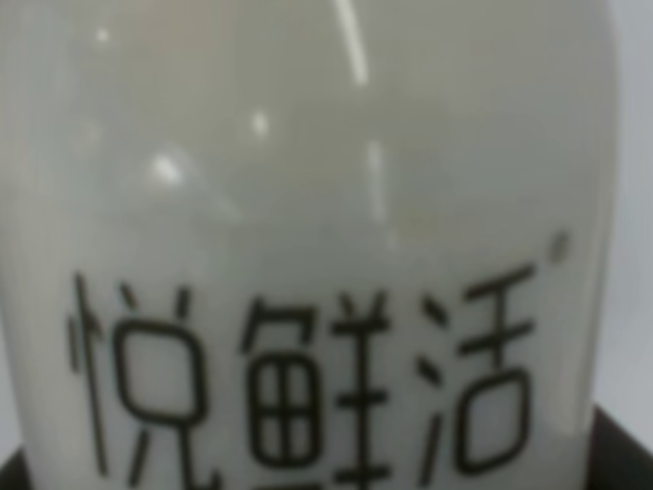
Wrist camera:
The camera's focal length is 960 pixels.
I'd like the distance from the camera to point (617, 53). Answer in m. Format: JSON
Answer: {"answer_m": 0.393}
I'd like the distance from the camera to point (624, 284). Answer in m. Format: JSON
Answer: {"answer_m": 0.361}
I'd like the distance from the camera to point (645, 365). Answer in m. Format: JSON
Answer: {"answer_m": 0.350}
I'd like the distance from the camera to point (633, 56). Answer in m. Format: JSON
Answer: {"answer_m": 0.398}
